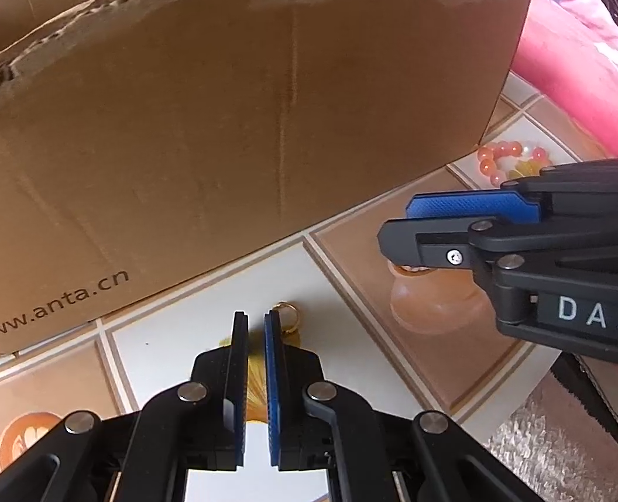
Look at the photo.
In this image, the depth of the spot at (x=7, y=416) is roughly 9.6 centimetres.
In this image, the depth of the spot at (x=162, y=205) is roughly 10.2 centimetres.
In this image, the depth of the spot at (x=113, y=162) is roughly 8.0 centimetres.
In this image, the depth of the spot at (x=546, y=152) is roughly 19.6 centimetres.
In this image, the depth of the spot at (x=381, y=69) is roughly 10.7 centimetres.
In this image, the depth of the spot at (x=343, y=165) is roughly 13.7 centimetres.
